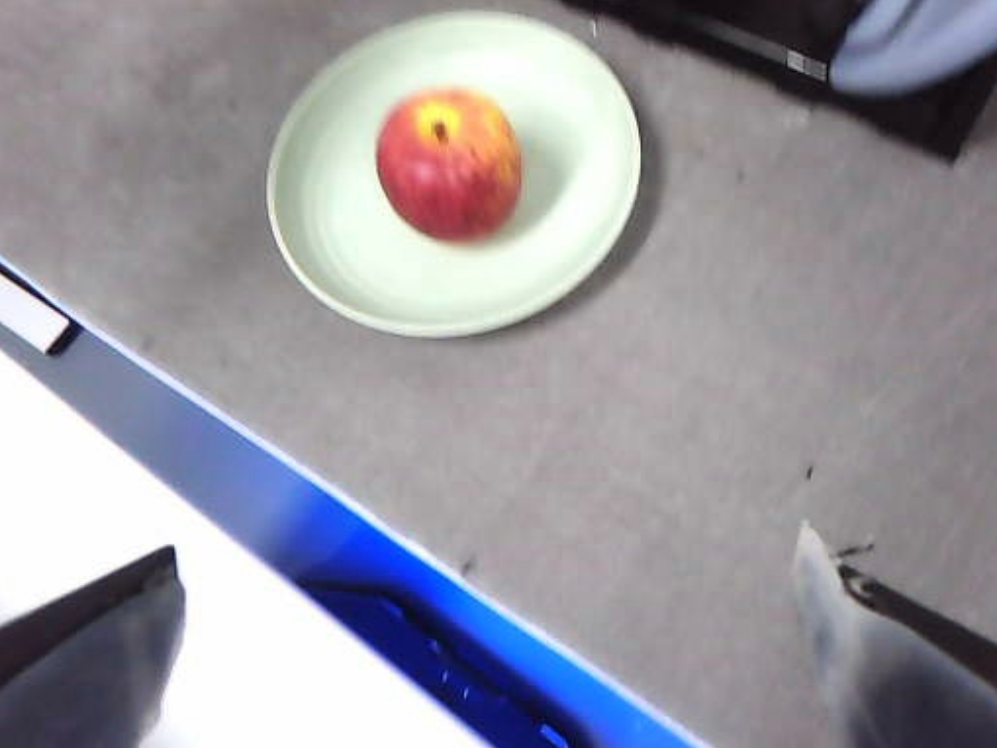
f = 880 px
### What translation, sideways and vertical only, points the jaws at the apple at (447,149)?
left: 23mm; up: 32mm

### How far is the apple at (447,149) beyond where the jaws currently end, along the gripper axis?
roughly 313mm

### how far is the hand from the green plate at (390,277) at the finger tips
roughly 352mm

